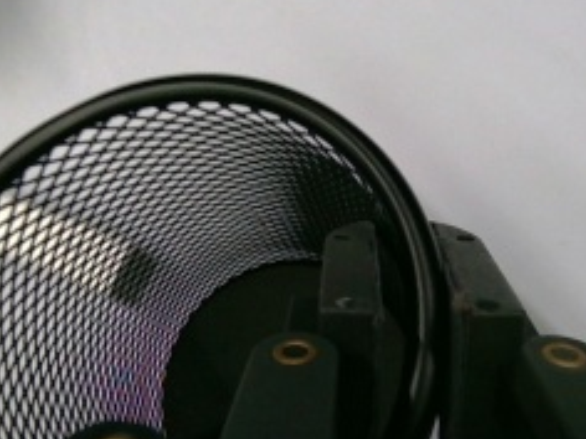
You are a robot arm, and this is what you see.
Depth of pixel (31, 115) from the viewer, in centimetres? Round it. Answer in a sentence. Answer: Seen from the camera, pixel (31, 115) lies at a depth of 24 centimetres.
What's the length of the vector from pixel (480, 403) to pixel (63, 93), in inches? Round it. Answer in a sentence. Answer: In the real scene, pixel (480, 403) and pixel (63, 93) are separated by 9 inches, point to point.
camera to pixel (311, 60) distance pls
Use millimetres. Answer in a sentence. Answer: Seen from the camera, pixel (311, 60) lies at a depth of 222 millimetres.
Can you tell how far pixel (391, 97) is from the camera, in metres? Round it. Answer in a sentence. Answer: The distance between the lens and pixel (391, 97) is 0.21 metres.
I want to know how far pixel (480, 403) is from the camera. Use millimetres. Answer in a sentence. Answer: Pixel (480, 403) is at a depth of 74 millimetres.
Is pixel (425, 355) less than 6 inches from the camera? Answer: Yes.
